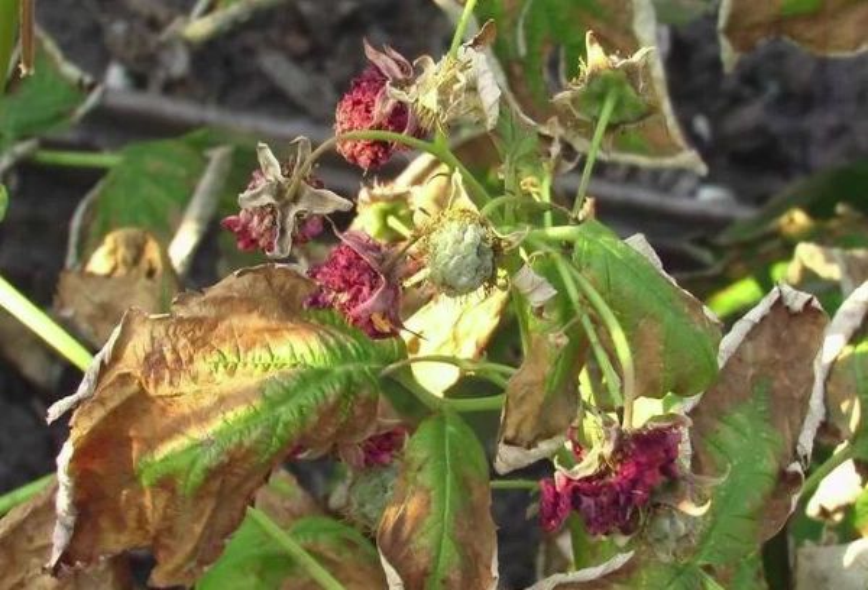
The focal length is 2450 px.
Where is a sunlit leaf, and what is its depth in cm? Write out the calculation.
Position in the image: (206, 418)
Edges: (52, 560), (336, 317)
Size in the image = sqrt((336 - 52)**2 + (560 - 317)**2) = 374 px
True size ~ 5.2 cm
Distance from the camera = focal length * true size / size in the image = 2450 * 5.2 / 374 = 34.1 cm
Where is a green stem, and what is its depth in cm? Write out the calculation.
Position in the image: (615, 341)
Edges: (570, 265), (631, 427)
Size in the image = sqrt((631 - 570)**2 + (427 - 265)**2) = 173 px
True size ~ 2.3 cm
Distance from the camera = focal length * true size / size in the image = 2450 * 2.3 / 173 = 32.6 cm
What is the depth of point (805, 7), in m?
0.412
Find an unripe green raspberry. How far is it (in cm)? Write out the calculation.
Position in the image: (460, 253)
Edges: (460, 294), (463, 211)
Size in the image = sqrt((463 - 460)**2 + (294 - 211)**2) = 83 px
True size ~ 1.1 cm
Distance from the camera = focal length * true size / size in the image = 2450 * 1.1 / 83 = 32.5 cm
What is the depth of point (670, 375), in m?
0.335
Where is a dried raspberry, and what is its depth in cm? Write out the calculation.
Position in the image: (615, 483)
Edges: (544, 528), (680, 440)
Size in the image = sqrt((680 - 544)**2 + (528 - 440)**2) = 162 px
True size ~ 2.1 cm
Distance from the camera = focal length * true size / size in the image = 2450 * 2.1 / 162 = 31.8 cm
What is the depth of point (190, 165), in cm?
48.2
